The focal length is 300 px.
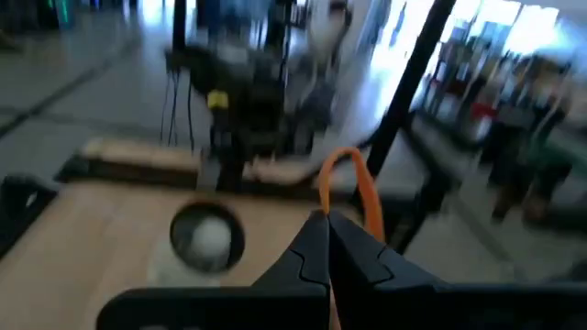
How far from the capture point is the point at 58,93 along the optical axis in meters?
3.01

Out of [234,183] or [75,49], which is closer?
[234,183]

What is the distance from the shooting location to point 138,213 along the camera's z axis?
67.7cm

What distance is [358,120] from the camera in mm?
3596

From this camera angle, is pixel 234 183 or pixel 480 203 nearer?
pixel 234 183

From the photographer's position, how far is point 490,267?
2387mm

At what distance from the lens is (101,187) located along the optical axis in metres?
0.72

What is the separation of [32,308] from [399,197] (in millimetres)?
959

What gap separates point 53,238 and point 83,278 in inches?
4.83

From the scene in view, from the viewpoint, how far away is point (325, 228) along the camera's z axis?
88mm

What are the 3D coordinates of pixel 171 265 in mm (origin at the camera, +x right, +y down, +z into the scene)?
(-175, 136, 414)

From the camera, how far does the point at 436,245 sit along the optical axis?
2457 mm

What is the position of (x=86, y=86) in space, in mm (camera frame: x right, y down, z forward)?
(-2332, -913, 3276)

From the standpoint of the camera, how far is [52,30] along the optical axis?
4234mm

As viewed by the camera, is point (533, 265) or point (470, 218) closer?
point (533, 265)

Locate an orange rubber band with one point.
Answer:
(354, 188)

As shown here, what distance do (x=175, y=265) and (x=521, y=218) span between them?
3.95 m

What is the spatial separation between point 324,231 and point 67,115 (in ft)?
11.27
